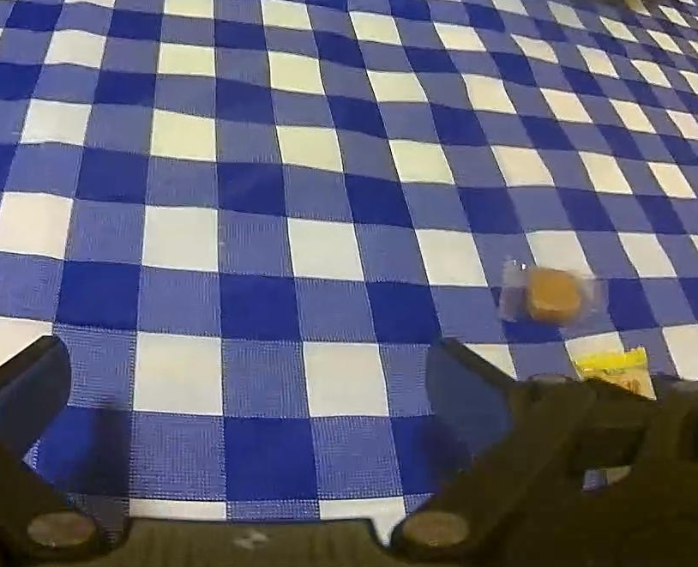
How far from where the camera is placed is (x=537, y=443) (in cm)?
8.5

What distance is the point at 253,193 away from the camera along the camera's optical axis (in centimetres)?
24.7

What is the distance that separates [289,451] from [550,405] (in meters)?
0.11

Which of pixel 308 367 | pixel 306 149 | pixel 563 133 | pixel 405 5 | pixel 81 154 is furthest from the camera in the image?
pixel 405 5

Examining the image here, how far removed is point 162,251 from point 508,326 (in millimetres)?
132

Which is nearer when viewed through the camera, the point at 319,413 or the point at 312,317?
the point at 319,413

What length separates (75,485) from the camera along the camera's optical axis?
16.3 cm

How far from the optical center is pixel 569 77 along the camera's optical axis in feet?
1.22

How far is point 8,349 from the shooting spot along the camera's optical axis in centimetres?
17.8

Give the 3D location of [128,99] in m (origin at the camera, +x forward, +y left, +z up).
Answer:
(0.258, 0.095, 0.079)

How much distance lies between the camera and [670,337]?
0.857ft

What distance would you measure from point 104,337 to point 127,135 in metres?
0.10

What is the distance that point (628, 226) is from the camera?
0.980 feet

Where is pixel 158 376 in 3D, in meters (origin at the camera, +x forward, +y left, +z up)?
(0.191, 0.058, -0.030)

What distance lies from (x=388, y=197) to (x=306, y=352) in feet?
0.28

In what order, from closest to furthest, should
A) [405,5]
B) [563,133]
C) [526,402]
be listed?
[526,402], [563,133], [405,5]

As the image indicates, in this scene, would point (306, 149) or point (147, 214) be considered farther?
point (306, 149)

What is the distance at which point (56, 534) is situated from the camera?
0.06 m

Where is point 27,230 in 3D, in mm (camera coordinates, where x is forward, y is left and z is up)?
(205, 112, 17)

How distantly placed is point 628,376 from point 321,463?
0.416 feet

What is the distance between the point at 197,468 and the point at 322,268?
0.09 metres

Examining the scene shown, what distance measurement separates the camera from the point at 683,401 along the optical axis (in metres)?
0.09

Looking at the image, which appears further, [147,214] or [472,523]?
[147,214]
